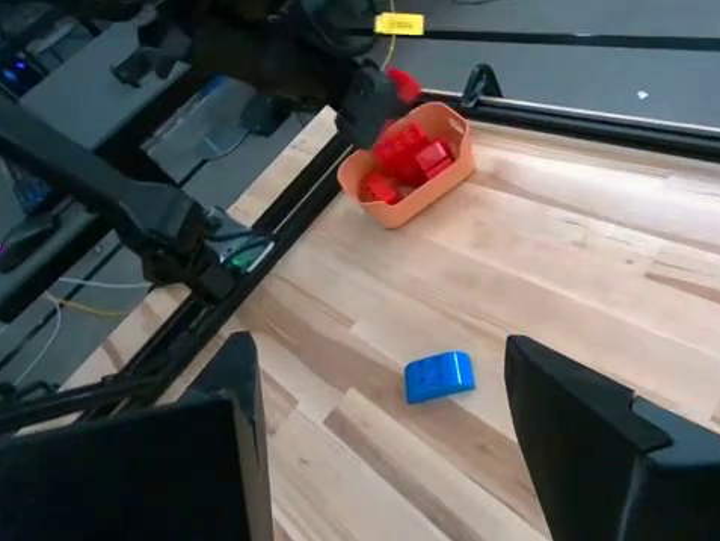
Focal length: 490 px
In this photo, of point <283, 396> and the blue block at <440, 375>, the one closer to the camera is the blue block at <440, 375>.
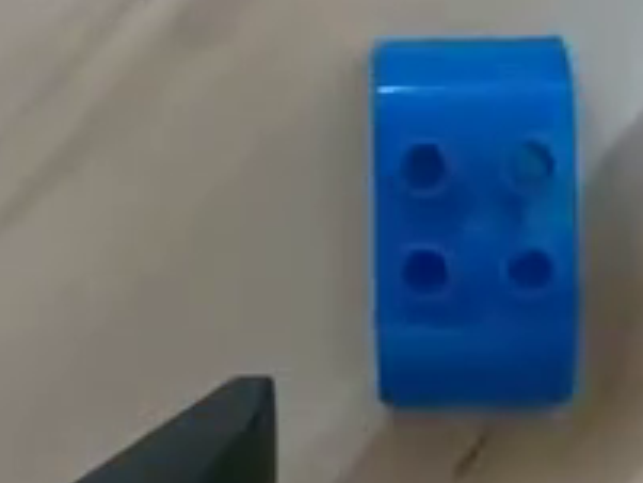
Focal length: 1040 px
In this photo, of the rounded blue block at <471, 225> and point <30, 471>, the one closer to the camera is the rounded blue block at <471, 225>.
